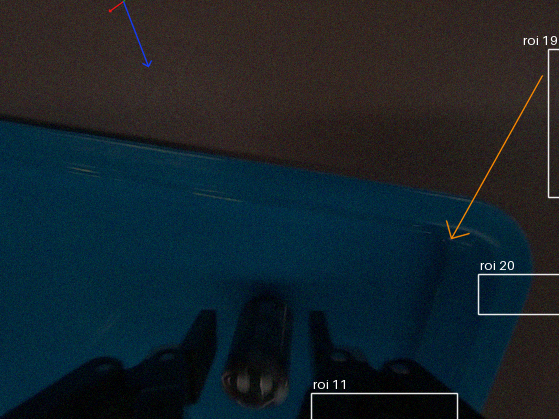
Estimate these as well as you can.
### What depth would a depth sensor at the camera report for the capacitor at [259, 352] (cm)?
14.7

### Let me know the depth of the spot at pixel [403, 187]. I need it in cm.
14.0

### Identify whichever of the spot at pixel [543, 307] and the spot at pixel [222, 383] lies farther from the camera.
spot at pixel [543, 307]

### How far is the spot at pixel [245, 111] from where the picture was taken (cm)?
16.3

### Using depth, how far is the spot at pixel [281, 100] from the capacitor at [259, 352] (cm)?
11.6

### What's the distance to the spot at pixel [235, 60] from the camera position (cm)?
15.7

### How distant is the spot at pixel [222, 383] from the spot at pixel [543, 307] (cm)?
17.2

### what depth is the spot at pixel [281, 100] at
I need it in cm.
16.1

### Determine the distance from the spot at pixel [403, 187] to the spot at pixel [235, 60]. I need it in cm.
9.6

